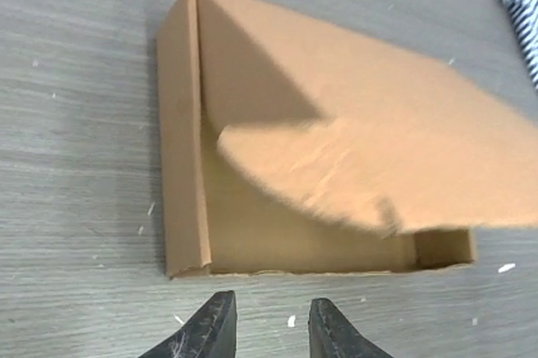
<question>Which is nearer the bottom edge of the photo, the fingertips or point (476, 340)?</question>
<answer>point (476, 340)</answer>
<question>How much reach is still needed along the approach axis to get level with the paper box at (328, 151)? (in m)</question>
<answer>0.067m</answer>
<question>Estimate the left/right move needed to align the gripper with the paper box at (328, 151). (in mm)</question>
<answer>right by 23mm</answer>
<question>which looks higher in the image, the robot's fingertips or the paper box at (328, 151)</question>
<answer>the paper box at (328, 151)</answer>
